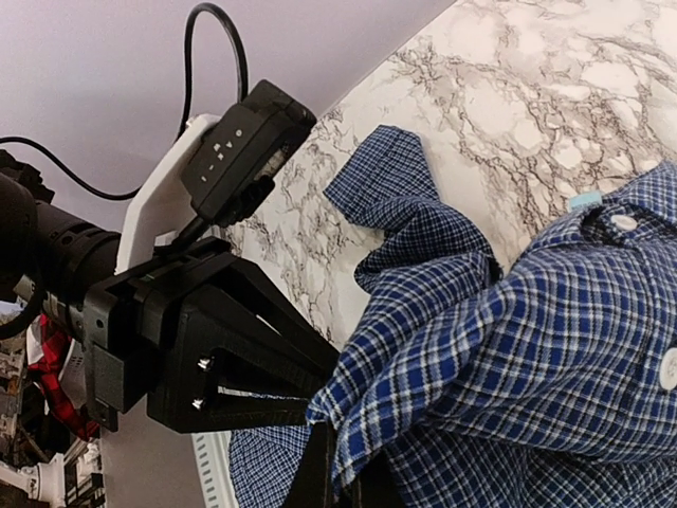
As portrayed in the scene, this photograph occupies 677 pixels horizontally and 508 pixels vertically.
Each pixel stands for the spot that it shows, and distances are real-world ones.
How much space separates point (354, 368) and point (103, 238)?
0.13 metres

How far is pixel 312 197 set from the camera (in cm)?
42.1

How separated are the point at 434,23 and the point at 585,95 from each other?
249mm

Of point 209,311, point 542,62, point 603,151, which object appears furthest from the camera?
point 542,62

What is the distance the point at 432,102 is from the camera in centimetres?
35.7

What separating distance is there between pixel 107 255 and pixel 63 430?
3.40 metres

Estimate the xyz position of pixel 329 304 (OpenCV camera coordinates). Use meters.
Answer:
(0.000, 0.049, 0.340)

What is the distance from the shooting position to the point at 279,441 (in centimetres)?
29.7

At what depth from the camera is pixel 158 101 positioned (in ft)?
1.47

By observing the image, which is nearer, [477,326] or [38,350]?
[477,326]

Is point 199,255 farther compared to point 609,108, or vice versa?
point 609,108

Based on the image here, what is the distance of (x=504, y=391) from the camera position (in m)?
0.09

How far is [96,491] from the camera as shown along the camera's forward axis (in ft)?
1.69

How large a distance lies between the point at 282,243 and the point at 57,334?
0.49m

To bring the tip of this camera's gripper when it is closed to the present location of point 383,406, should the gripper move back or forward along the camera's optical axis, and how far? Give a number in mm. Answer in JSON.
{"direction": "back", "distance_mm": 19}

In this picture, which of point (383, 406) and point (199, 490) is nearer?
point (383, 406)

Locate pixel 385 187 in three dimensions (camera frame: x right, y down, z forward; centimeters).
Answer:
(5.2, -5.9, 33.5)

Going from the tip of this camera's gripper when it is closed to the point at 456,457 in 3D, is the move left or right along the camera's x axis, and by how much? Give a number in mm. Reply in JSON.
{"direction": "right", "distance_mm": 40}

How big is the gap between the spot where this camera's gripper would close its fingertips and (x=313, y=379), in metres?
0.04

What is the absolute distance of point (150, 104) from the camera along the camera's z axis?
449mm

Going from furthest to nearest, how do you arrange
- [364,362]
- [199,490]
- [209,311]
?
[199,490], [209,311], [364,362]

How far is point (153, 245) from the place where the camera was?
13.4 centimetres

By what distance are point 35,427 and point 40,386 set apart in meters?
2.70

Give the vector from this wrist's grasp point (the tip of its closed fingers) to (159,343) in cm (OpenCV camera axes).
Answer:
(-6.2, -1.9, 2.4)

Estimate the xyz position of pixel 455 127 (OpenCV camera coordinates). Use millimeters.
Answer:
(121, -119, 324)

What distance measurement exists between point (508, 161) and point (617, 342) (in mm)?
215

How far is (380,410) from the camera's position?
0.07 m
